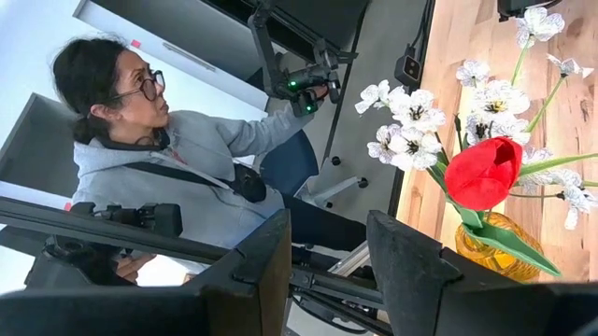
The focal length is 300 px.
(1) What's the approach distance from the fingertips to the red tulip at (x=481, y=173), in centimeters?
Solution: Something like 3.2 centimeters.
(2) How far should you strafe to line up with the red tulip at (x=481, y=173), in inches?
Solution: Something like 2.7 inches right.
